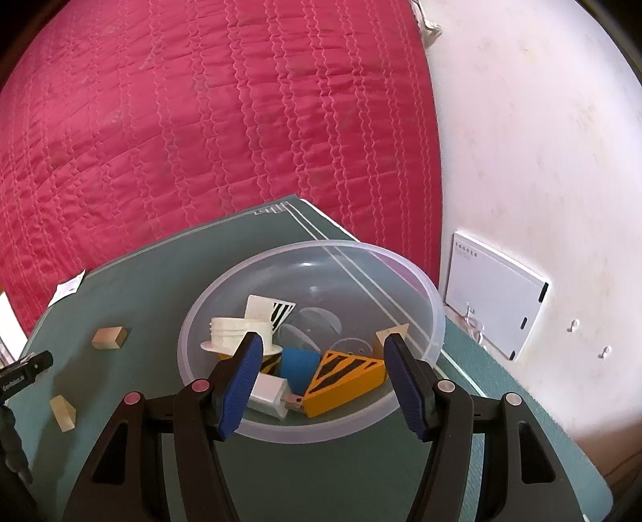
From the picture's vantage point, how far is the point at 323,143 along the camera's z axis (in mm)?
576

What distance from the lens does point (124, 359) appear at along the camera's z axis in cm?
21.0

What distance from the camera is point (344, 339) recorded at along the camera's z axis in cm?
20.9

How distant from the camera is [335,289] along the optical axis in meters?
0.270

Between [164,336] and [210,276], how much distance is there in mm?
123

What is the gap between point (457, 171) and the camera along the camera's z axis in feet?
2.250

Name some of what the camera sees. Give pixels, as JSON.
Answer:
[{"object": "clear plastic bowl", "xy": [435, 305]}]

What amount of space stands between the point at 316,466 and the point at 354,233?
2.099 feet

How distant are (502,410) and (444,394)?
2.2cm

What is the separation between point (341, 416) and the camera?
5.77 inches

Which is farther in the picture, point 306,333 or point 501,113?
point 501,113

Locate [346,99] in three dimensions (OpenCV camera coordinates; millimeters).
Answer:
(65, -449, 534)

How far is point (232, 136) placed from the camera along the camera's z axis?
19.46 inches

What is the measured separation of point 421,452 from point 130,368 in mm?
289

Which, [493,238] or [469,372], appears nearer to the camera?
[469,372]

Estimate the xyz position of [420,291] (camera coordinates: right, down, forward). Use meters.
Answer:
(0.089, 0.019, 0.210)

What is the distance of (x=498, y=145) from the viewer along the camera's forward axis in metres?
0.496

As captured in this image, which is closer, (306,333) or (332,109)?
(306,333)
